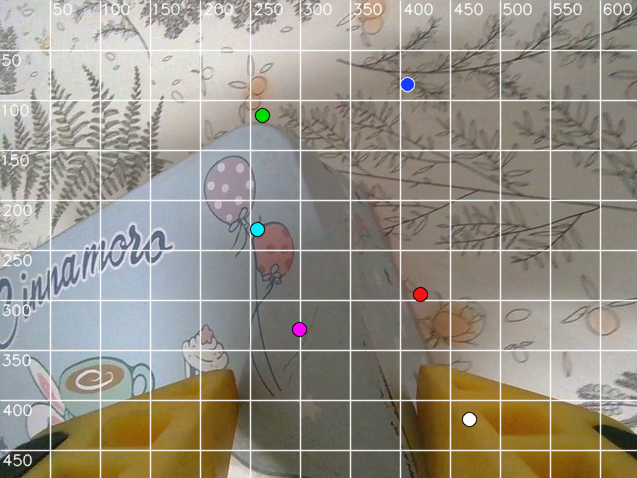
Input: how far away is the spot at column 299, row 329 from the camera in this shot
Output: ~4 inches.
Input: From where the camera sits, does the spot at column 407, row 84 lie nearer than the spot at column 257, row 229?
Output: No.
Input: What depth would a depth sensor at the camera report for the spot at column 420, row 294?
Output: ~6 inches.
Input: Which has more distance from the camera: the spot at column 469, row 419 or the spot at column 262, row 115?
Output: The spot at column 262, row 115.
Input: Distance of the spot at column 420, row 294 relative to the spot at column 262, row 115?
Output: ~4 inches.
